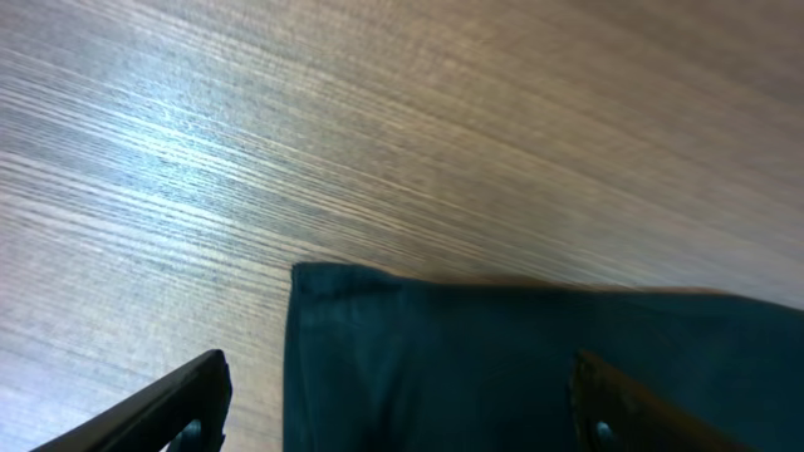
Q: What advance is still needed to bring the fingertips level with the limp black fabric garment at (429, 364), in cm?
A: 6.2 cm
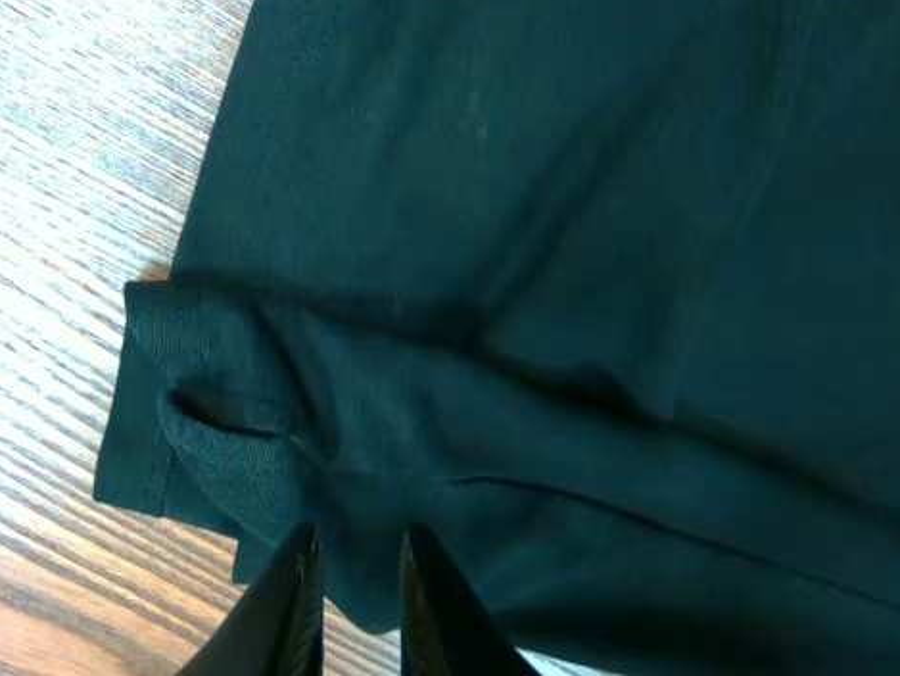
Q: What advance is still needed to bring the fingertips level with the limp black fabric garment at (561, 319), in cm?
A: 9.7 cm
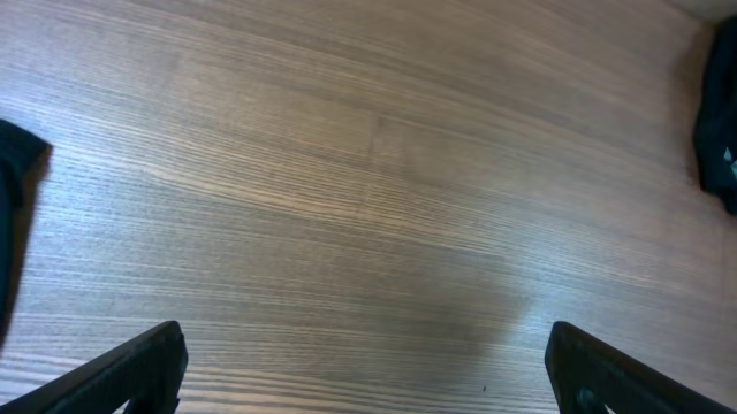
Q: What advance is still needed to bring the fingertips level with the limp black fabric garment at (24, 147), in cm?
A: 15.2 cm
